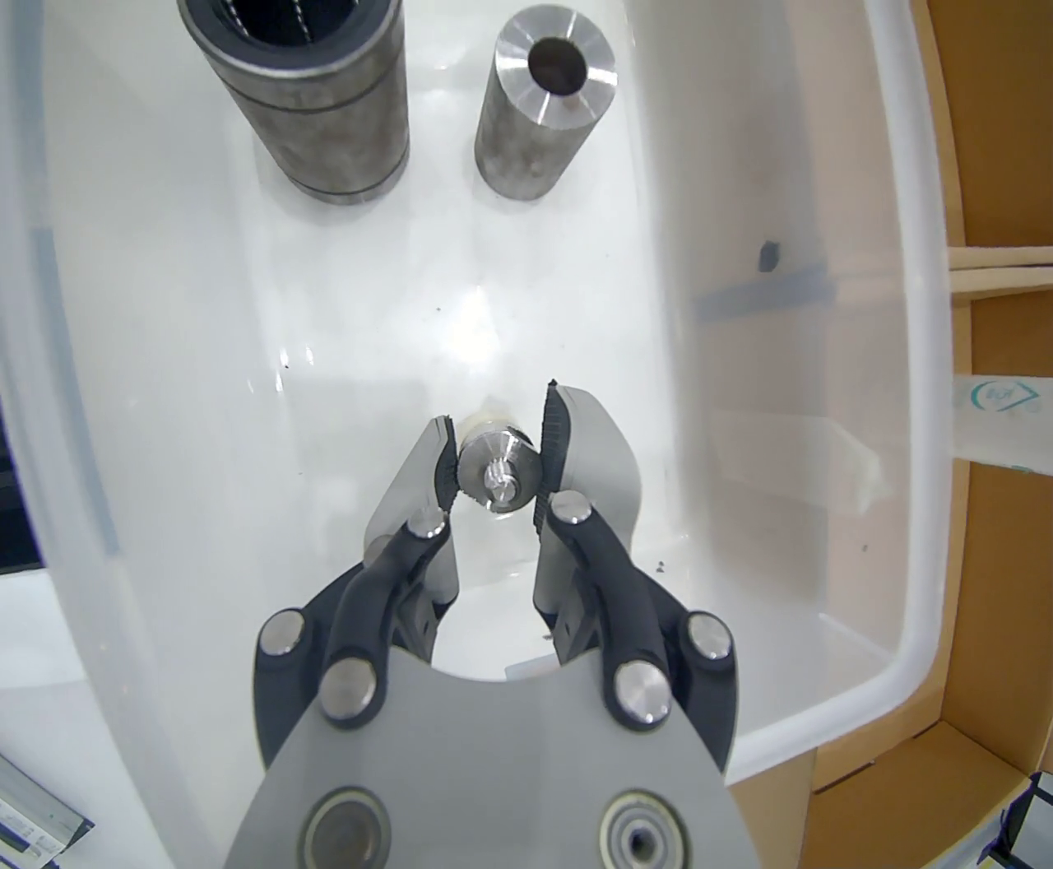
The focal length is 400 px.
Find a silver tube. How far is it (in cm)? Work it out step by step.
Location: (543, 116)
Edge pixels: (486, 91), (601, 116)
Size in pixels = √((601 - 486)² + (116 - 91)²) = 118 px
True size ≈ 3.6 cm
Depth = focal length × true size / size in pixels = 400 × 3.6 / 118 = 12.2 cm
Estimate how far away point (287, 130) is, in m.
0.103
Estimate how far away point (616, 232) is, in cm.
17.2
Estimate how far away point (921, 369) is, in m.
0.092
